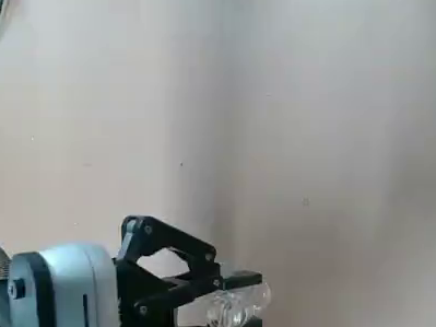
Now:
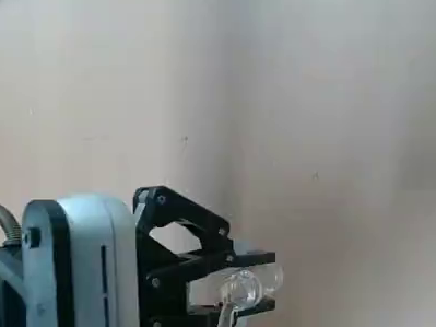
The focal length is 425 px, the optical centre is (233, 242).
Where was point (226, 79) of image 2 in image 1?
[217, 103]
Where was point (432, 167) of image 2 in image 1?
[417, 186]
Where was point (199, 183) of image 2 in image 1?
[194, 204]
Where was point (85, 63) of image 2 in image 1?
[83, 90]
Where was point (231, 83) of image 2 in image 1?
[222, 107]
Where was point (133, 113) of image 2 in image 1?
[130, 137]
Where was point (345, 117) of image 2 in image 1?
[332, 138]
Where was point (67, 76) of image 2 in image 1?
[66, 102]
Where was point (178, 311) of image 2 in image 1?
out of view
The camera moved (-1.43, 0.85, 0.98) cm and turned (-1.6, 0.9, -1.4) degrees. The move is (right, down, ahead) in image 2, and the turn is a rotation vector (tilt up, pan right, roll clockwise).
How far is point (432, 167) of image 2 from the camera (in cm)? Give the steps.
In image 1: (417, 186)
Lens distortion: small
Without the rotation = (417, 186) rotated by (1.6, -0.9, 1.4) degrees = (411, 179)
Parallax in x = 411 - 432 = -21 px
Pixels from centre = 411 - 233 = 178 px
Depth = (focal length × move right - pixels from centre × move ahead) / parallax = (425 × (-1.43) - 178 × 0.98) / (-21) = (-607.75 - 174.44) / (-21) = -782.19 / (-21) = 37.2 cm
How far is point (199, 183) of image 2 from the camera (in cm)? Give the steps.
In image 1: (194, 204)
Lens distortion: small
Without the rotation = (194, 204) rotated by (1.6, -0.9, 1.4) degrees = (188, 191)
Parallax in x = 188 - 199 = -11 px
Pixels from centre = 188 - 233 = -45 px
Depth = (focal length × move right - pixels from centre × move ahead) / parallax = (425 × (-1.43) - (-45) × 0.98) / (-11) = (-607.75 - (-44.1)) / (-11) = -563.65 / (-11) = 51.2 cm
